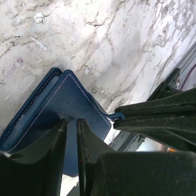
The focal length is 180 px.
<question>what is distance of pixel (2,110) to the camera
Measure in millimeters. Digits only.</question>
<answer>116</answer>
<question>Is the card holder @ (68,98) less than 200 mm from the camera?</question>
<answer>yes</answer>
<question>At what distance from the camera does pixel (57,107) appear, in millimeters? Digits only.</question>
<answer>135</answer>
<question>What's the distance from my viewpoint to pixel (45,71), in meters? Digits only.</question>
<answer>0.136</answer>
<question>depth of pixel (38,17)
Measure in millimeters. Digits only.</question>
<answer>116</answer>
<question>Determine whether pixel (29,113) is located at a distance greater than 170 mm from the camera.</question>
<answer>no</answer>
